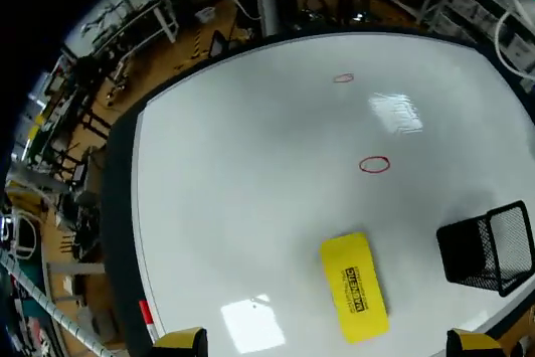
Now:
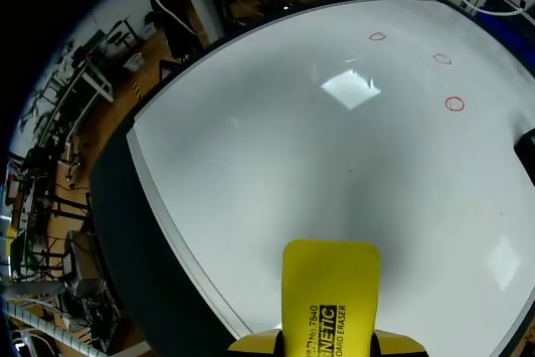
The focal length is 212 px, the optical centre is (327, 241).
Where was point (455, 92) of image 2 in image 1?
[388, 152]
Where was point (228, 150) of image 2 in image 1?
[177, 162]
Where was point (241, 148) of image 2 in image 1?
[183, 163]
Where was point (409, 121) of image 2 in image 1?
[301, 175]
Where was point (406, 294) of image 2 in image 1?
[230, 305]
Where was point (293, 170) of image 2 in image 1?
[199, 192]
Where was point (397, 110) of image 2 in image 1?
[297, 162]
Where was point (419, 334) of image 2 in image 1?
[232, 339]
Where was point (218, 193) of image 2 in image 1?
[162, 189]
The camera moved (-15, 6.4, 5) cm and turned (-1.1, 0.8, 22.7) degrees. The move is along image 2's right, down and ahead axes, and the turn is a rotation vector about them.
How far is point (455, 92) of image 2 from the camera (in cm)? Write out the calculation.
In image 1: (388, 152)
Lens distortion: too large to triangulate
Depth: about 19.5 cm
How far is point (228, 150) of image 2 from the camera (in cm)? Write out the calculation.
In image 1: (177, 162)
Lens distortion: too large to triangulate
Depth: about 18.0 cm
